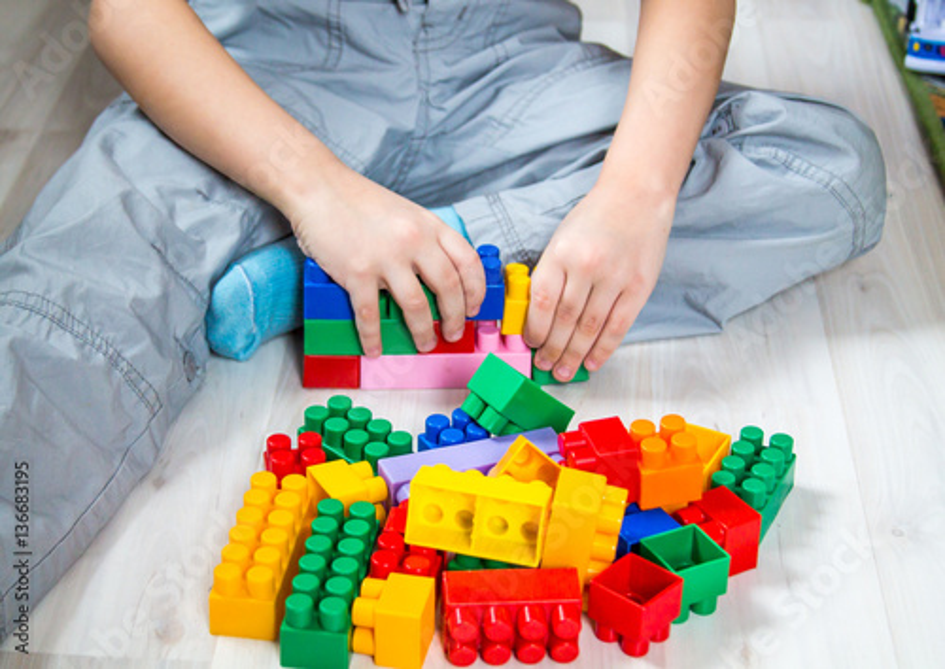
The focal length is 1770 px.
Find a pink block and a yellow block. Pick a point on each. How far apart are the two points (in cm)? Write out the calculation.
Pink block: pixel (445, 363), depth ≈ 95.9 cm
Yellow block: pixel (259, 560), depth ≈ 80.1 cm
Difference in the image plane ≈ 11.8 cm
Depth difference = 95.9 − 80.1 = 15.8 cm
Total distance = √(difference in the image plane² + depth difference²) = √(11.8² + 15.8²) = 19.7 cm
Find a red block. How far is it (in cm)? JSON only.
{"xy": [634, 603], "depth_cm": 79.1}
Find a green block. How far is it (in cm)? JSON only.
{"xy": [513, 399], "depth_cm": 88.3}
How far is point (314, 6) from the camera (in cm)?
102.4
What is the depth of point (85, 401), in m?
0.869
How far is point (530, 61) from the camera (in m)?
1.064
